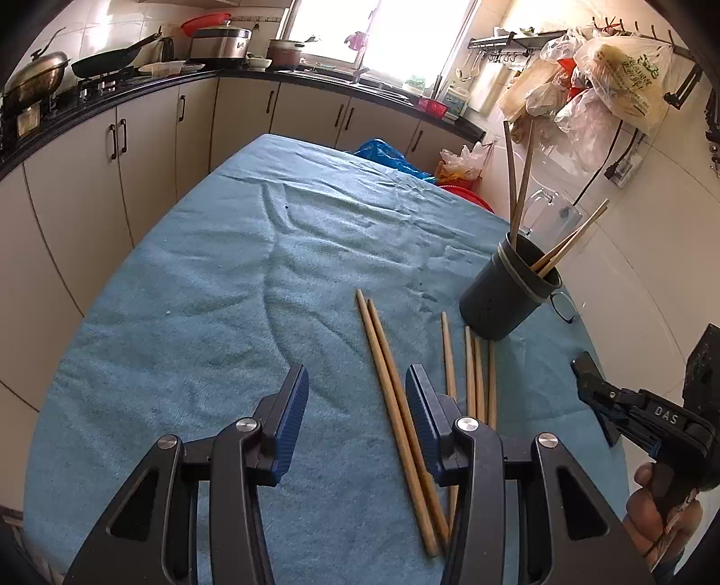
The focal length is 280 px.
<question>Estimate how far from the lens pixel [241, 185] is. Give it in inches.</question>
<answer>It's 12.8 in away.</answer>
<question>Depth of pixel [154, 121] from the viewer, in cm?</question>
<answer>Roughly 67.0 cm.</answer>
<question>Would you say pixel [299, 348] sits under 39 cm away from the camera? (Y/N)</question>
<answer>Y.</answer>
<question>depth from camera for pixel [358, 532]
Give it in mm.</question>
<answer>Approximately 130 mm.</answer>
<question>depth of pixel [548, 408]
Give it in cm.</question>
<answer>I'd say 24.9 cm.</answer>
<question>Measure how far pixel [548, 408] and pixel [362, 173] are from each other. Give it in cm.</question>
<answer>46.8 cm</answer>
